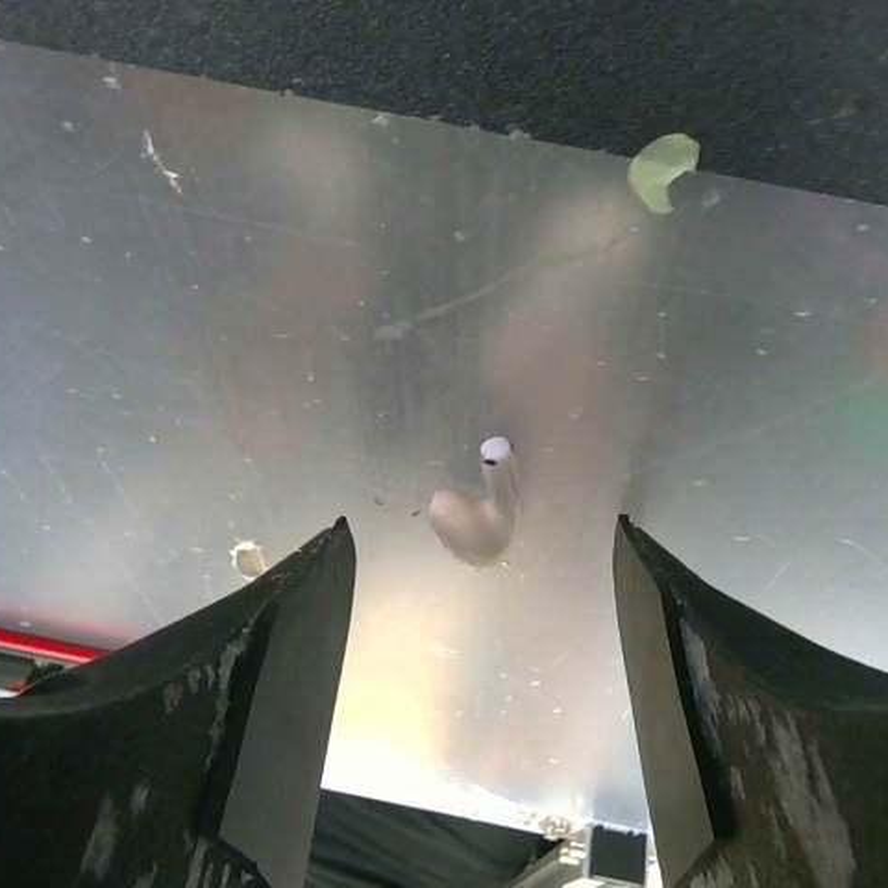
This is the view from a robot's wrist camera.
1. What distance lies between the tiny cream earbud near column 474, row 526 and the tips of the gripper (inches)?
0.4 inches
